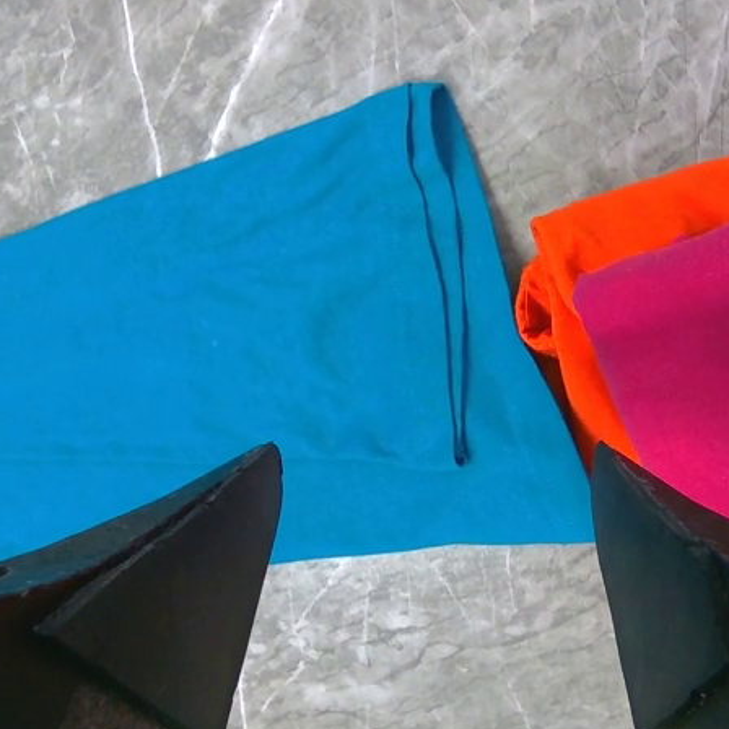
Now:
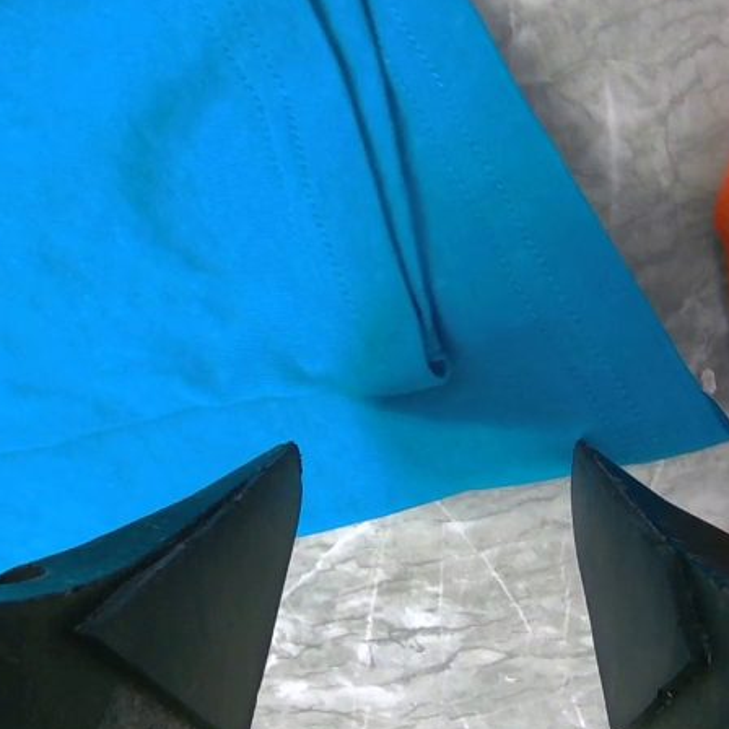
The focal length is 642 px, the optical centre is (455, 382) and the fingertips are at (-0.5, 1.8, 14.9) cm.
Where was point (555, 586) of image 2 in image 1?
[482, 587]
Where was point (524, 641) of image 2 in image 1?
[469, 634]
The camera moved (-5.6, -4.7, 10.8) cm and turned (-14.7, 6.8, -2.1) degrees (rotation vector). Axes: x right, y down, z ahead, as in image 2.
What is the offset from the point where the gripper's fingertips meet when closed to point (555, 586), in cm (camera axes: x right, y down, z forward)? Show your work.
Same point in image 1: (482, 587)
Lens distortion: small
Without the rotation = (482, 587) rotated by (14.7, -6.8, 2.1) degrees = (402, 415)
Shift in y = 415 - 586 = -171 px
Pixels from centre = 415 - 382 = 33 px
Depth = (focal length * move down - pixels from centre * move ahead) / shift = (642 * (-4.7) - 33 * 10.8) / (-171) = (-3017.4 - 356.4) / (-171) = -3373.8 / (-171) = 19.7 cm
Right of the camera = (x - centre x) * depth / focal length = (555 - 455) * 19.7 / 642 = 3.1 cm
Down from the camera = (y - centre y) * depth / focal length = (586 - 382) * 19.7 / 642 = 6.3 cm
Offset = (right, down, depth) - fingertips = (3.1, 6.3, 19.7) - (-0.5, 1.8, 14.9) = (3.6, 4.5, 4.8) cm
Would the fingertips close on that exact spot? no
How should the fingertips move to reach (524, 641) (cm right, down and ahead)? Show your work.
Same point in image 1: (469, 634)
Lens distortion: small
Without the rotation = (469, 634) rotated by (14.7, -6.8, 2.1) degrees = (388, 457)
Shift in y = 457 - 641 = -184 px
Pixels from centre = 457 - 382 = 75 px
Depth = (focal length * move down - pixels from centre * move ahead) / shift = (642 * (-4.7) - 75 * 10.8) / (-184) = (-3017.4 - 810) / (-184) = -3827.4 / (-184) = 20.8 cm
Right of the camera = (x - centre x) * depth / focal length = (524 - 455) * 20.8 / 642 = 2.2 cm
Down from the camera = (y - centre y) * depth / focal length = (641 - 382) * 20.8 / 642 = 8.4 cm
Offset = (right, down, depth) - fingertips = (2.2, 8.4, 20.8) - (-0.5, 1.8, 14.9) = (2.7, 6.6, 5.9) cm
Would the fingertips close on that exact spot? no
